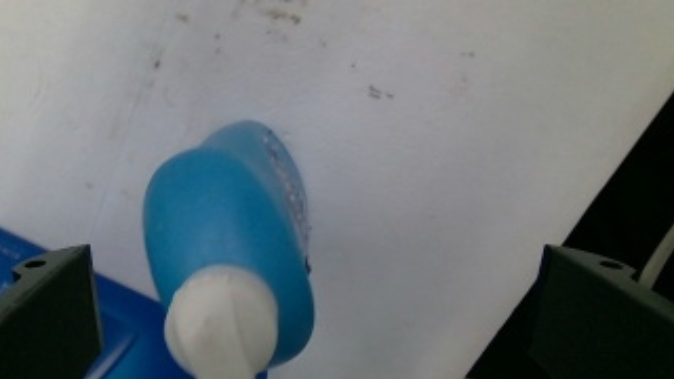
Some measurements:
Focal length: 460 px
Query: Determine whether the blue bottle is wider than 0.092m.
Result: No
